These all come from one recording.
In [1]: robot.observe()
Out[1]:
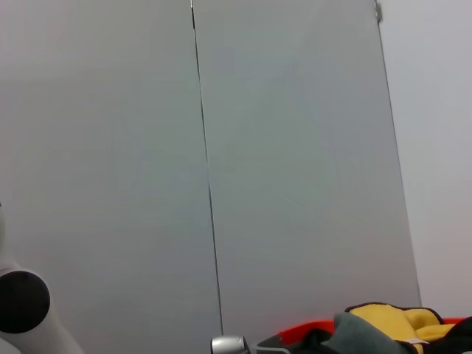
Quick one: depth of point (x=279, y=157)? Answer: The depth is 0.835 metres.
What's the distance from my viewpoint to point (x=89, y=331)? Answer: Maybe 0.717 metres.
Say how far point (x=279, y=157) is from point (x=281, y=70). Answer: It's about 0.170 metres.
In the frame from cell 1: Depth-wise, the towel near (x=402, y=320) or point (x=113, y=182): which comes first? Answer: The towel near (x=402, y=320) is closer.
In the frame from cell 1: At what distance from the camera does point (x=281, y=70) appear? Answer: Around 0.858 metres.
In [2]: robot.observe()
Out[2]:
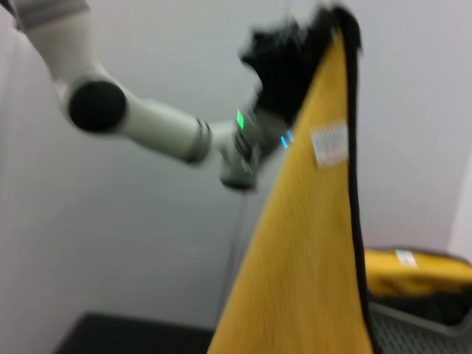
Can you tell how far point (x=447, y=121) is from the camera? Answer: The depth is 0.794 metres.
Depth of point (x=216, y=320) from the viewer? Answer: 0.758 metres.
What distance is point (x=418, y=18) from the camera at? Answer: Depth: 0.768 metres.
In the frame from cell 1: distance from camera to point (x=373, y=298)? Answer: Point (x=373, y=298) sits about 0.828 metres away.
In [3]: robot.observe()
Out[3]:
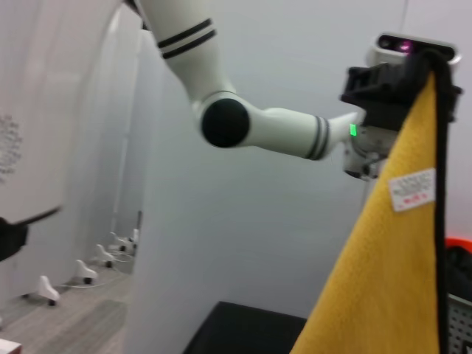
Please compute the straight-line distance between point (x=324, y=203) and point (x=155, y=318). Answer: It comes to 0.374 metres.
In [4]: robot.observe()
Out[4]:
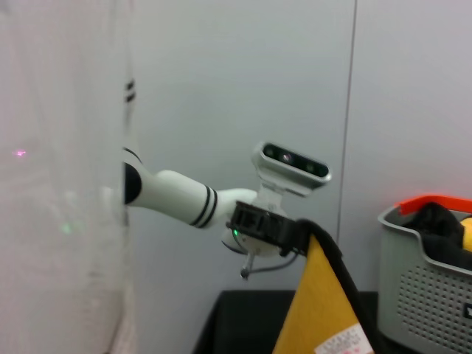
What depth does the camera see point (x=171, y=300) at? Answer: Roughly 0.842 metres from the viewpoint.
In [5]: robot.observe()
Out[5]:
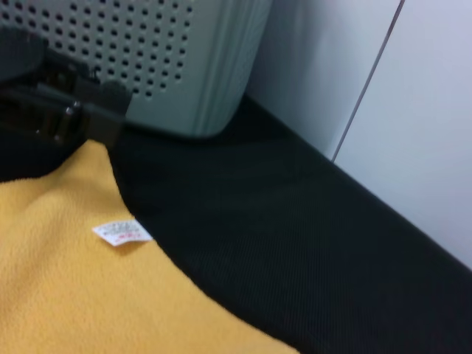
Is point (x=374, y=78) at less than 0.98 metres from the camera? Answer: Yes
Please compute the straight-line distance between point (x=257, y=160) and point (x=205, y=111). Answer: 0.065 metres or so.
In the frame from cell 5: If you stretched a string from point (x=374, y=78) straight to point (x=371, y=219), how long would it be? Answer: roughly 0.150 metres
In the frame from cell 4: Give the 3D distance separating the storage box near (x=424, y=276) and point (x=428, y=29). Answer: Around 0.405 metres, point to point.
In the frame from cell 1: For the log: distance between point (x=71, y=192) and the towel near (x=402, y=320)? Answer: Just about 0.550 metres.
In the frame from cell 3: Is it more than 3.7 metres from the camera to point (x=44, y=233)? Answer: No
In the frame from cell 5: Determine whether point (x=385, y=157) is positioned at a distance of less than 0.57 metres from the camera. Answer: Yes
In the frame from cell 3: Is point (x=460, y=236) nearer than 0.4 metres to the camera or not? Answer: No
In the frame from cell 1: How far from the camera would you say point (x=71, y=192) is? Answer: Depth: 0.748 metres.
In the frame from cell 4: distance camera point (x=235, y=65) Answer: I'd estimate 0.745 metres.
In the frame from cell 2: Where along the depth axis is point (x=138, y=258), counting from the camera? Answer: Estimated at 0.729 metres.
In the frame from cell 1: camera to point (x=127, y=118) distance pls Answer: I'd say 0.784 metres.
